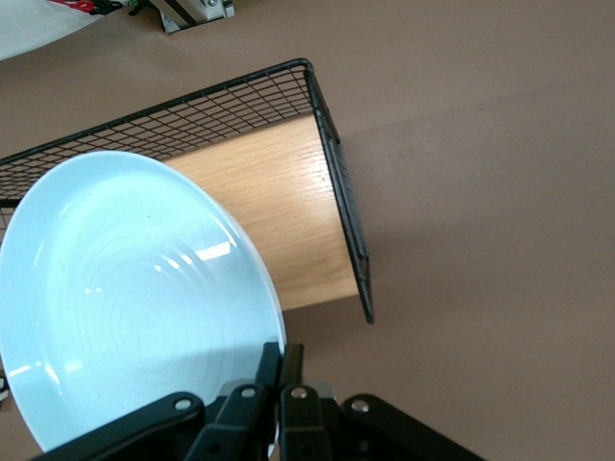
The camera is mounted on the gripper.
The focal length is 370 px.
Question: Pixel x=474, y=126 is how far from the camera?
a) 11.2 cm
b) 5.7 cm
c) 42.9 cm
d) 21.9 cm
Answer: c

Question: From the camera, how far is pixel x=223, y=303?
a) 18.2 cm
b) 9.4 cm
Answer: a

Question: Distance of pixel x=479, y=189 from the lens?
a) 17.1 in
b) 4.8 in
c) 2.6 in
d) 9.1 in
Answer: a

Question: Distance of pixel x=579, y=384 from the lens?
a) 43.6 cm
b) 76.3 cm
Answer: a

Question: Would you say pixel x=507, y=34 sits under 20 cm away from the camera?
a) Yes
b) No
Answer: b

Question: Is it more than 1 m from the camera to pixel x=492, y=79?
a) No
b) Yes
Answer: a

